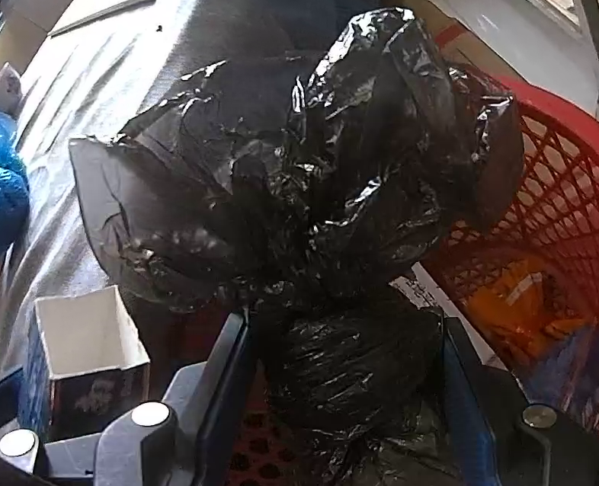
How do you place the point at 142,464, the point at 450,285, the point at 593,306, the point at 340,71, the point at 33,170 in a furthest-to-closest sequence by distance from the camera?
the point at 33,170 > the point at 450,285 > the point at 593,306 > the point at 340,71 > the point at 142,464

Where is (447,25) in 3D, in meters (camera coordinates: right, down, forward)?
(0.128, -0.190, 0.365)

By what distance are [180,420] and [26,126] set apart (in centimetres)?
57.0

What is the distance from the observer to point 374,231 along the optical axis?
9.5cm

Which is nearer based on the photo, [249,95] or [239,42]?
[249,95]

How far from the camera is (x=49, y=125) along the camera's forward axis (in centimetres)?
41.8

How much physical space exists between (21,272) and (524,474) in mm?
346

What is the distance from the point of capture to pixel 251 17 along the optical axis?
22.4 centimetres

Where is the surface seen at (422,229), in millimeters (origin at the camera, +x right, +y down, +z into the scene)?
(26, -3, 96)

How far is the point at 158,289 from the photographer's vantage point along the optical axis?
108 mm

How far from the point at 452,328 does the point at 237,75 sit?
0.078m

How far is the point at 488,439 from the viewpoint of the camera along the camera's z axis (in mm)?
70

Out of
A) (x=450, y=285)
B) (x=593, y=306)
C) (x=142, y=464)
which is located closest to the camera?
(x=142, y=464)

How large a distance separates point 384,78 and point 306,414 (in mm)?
76

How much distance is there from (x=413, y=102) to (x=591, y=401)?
0.553 feet

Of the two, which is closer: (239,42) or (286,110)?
(286,110)

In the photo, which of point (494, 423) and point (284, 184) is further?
point (284, 184)

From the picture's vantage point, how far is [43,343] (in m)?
0.128

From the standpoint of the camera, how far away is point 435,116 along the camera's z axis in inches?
3.38

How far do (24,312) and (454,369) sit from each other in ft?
0.985

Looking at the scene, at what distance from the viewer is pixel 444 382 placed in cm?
9.9

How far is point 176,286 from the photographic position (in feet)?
0.350

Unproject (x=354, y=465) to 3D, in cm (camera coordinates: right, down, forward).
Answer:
(1.2, 5.1, 9.9)
